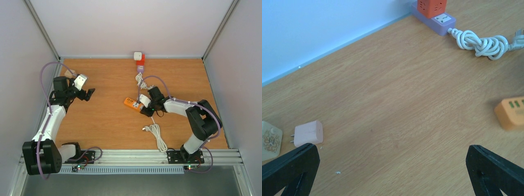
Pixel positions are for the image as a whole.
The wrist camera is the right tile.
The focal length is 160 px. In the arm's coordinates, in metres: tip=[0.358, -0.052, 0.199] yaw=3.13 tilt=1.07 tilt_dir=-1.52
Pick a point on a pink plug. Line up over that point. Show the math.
Pink plug: pixel (308, 133)
Spot straight below the gripper: (406, 188)
Error right in the picture ~ -0.175 m
Error up in the picture ~ 0.083 m
Picture right, in the arm's axes = (cos(yaw), sin(yaw)) = (cos(3.13), sin(3.13)) = (-1.000, 0.012)
Picture up, in the arm's axes = (-sin(yaw), cos(yaw)) = (-0.012, -1.000)
Move = error right * picture right + error up * picture up = -0.175 * (-1.000, 0.012) + 0.083 * (-0.012, -1.000) = (0.174, -0.085) m
New position = tip + move = (0.358, -0.052) + (0.174, -0.085) = (0.532, -0.137) m
Length of the move = sqrt(0.174**2 + (-0.085)**2) = 0.194 m
Lined up before the move (within 0.02 m)? 0.194 >= 0.02, so no
